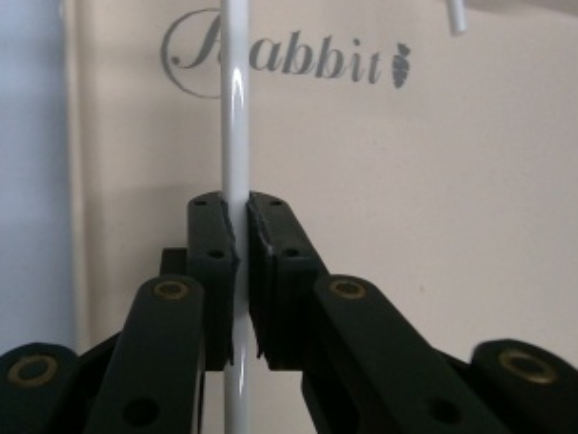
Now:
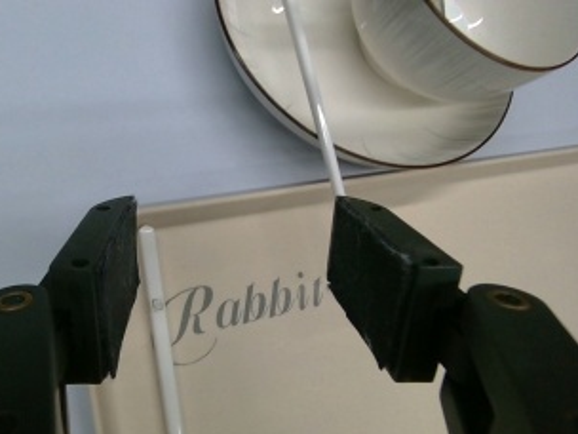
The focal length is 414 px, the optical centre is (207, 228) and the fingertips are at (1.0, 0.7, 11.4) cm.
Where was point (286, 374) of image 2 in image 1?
[327, 149]
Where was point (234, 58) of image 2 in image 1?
out of view
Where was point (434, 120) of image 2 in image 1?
out of view
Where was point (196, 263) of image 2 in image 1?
out of view
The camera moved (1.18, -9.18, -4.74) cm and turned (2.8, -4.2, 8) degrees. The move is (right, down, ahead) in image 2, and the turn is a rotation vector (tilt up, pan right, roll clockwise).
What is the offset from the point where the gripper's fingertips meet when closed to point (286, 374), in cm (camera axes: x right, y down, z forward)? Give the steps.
In image 1: (327, 149)
Lens distortion: small
Corrected for the turn = (327, 149) rotated by (-2.8, 4.2, -8) degrees = (348, 150)
Disparity in y = 150 - 374 = -224 px
Pixels from centre = 150 - 228 = -78 px
Depth = (focal length * move down - pixels from centre * move ahead) / disparity = (414 * (-9.18) - (-78) * (-4.74)) / (-224) = (-3800.52 - 369.72) / (-224) = -4170.24 / (-224) = 18.6 cm
Right of the camera = (x - centre x) * depth / focal length = (286 - 207) * 18.6 / 414 = 3.5 cm
Down from the camera = (y - centre y) * depth / focal length = (374 - 228) * 18.6 / 414 = 6.6 cm
From the fingertips = (right, down, depth) - fingertips = (3.5, 6.6, 18.6) - (1.0, 0.7, 11.4) = (2.5, 5.9, 7.2) cm
Between the fingers? no
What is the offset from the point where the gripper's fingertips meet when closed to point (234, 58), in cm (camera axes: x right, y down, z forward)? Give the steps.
In image 1: out of view, so can't triangulate
Depth ~ 19.1 cm
Right of the camera = (x - centre x) * depth / focal length = (234 - 207) * 19.1 / 414 = 1.2 cm
Down from the camera = (y - centre y) * depth / focal length = (58 - 228) * 19.1 / 414 = -7.8 cm
From the fingertips = (right, down, depth) - fingertips = (1.2, -7.8, 19.1) - (1.0, 0.7, 11.4) = (0.2, -8.5, 7.7) cm
Between the fingers? no
